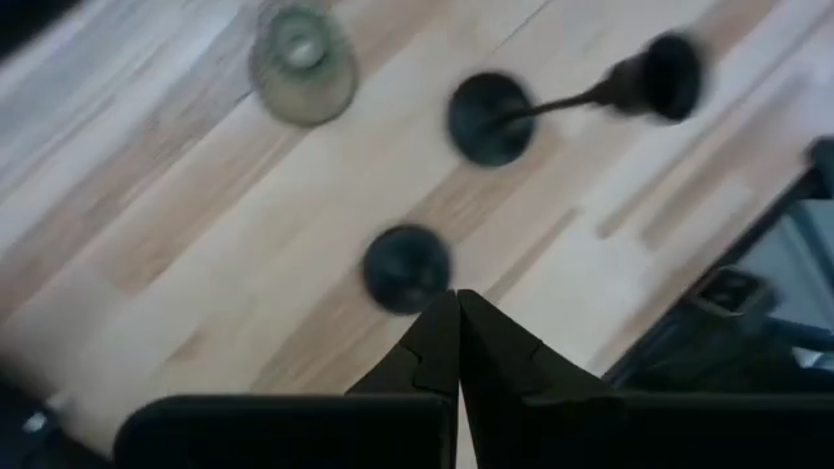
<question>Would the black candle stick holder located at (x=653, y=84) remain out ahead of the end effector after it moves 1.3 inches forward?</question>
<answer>yes</answer>
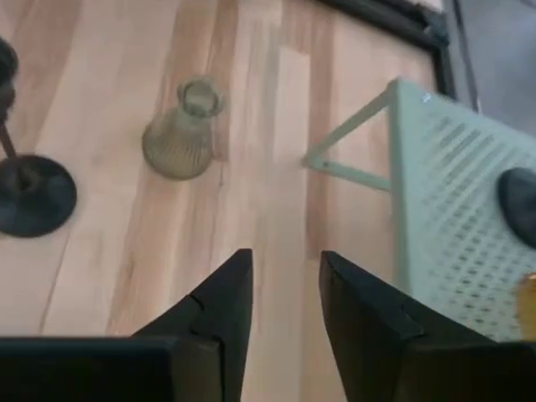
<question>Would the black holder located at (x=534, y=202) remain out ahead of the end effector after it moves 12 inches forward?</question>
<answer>no</answer>
